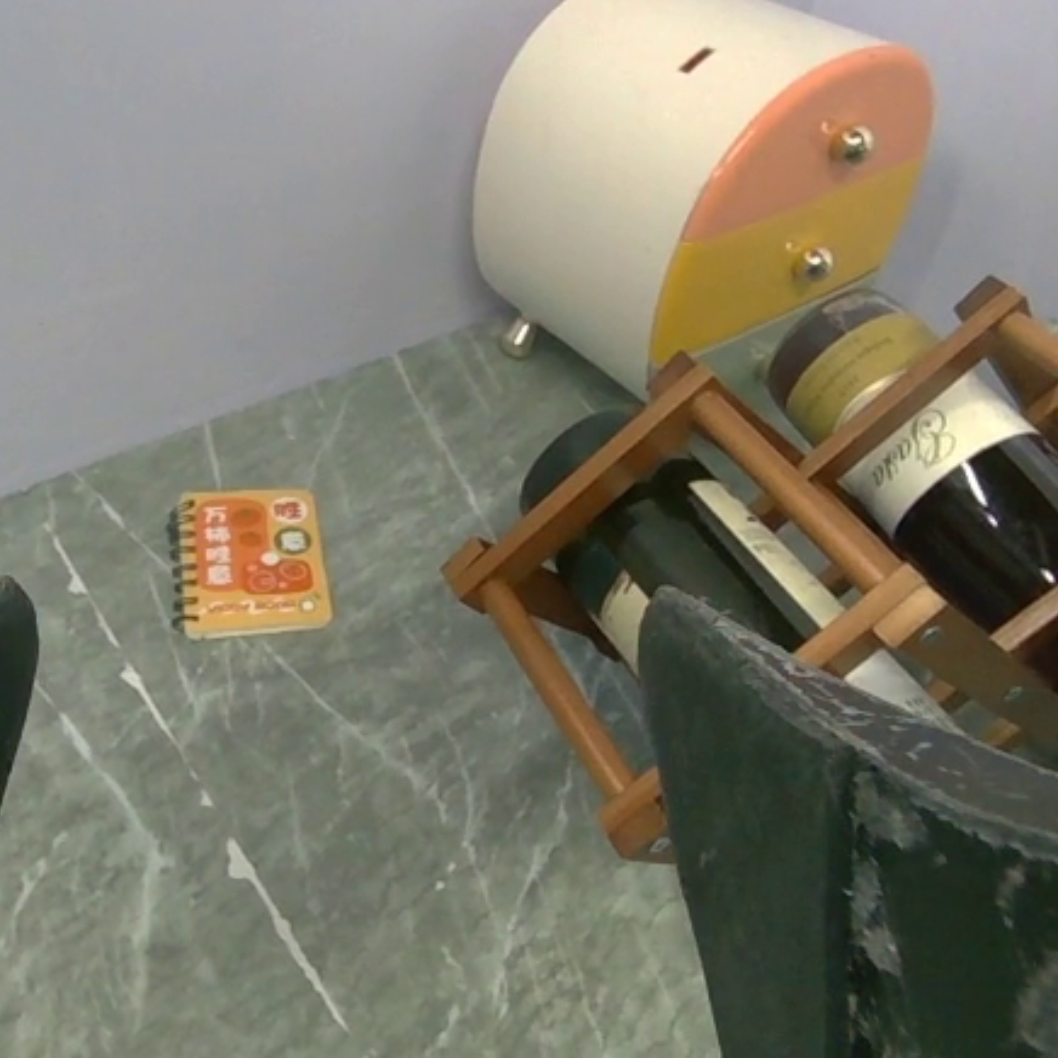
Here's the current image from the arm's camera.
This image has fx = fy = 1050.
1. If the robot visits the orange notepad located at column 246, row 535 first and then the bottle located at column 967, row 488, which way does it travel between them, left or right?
right
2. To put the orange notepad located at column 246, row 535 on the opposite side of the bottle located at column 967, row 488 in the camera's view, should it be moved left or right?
right
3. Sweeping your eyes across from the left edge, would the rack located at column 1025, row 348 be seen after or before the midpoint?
after
